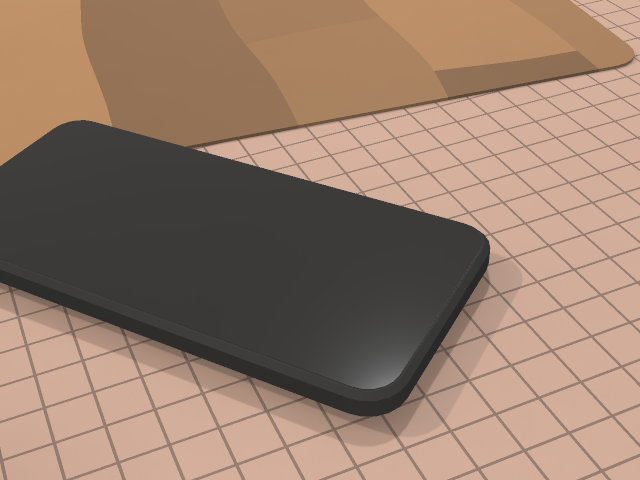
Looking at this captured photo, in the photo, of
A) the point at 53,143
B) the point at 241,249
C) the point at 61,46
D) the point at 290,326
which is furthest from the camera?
the point at 61,46

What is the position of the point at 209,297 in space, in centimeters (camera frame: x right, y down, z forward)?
(-2.7, 1.4, 23.6)

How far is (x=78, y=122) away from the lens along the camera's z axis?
30.6 centimetres

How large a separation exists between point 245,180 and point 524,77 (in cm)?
12.0

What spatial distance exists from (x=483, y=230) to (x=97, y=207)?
109mm

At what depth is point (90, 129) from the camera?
302 mm

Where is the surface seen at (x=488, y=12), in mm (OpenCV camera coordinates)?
(68, -91, 383)

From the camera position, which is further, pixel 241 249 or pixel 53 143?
pixel 53 143

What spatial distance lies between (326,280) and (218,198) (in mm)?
48

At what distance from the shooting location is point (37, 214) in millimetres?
266

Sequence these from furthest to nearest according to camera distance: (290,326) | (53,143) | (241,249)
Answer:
(53,143) > (241,249) > (290,326)

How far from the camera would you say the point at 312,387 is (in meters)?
0.21

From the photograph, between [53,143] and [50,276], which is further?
[53,143]

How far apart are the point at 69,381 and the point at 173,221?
0.06 m

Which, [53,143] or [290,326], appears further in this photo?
[53,143]

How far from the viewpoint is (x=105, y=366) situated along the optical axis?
23.1 centimetres

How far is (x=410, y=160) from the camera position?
0.983 feet

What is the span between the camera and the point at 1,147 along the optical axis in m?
0.31

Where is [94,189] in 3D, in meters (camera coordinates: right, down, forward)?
(-0.065, -0.015, 0.275)

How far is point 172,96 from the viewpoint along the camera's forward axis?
33.5 cm

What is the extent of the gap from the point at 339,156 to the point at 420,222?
2.14 inches

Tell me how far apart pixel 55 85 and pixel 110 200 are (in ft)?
0.31

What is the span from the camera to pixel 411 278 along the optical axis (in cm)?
23.9
